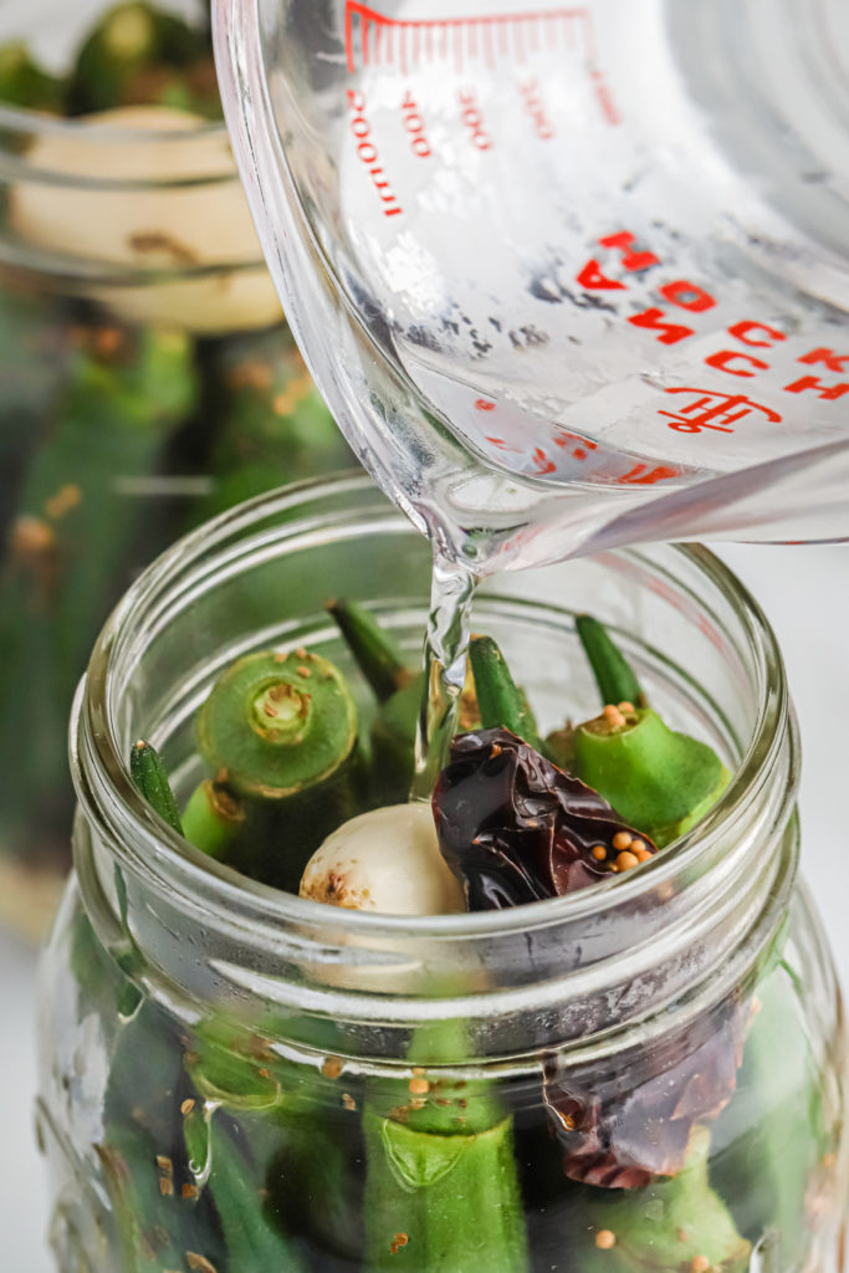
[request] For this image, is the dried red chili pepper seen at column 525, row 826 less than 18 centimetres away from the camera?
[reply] no
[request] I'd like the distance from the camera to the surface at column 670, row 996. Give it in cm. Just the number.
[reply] 25.4
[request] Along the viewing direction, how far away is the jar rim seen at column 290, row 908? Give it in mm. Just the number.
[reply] 239
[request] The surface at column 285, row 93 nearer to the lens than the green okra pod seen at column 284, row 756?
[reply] yes
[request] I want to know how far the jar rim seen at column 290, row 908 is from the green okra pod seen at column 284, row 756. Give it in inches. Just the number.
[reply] 1.5
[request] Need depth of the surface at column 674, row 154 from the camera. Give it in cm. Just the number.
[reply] 21.7
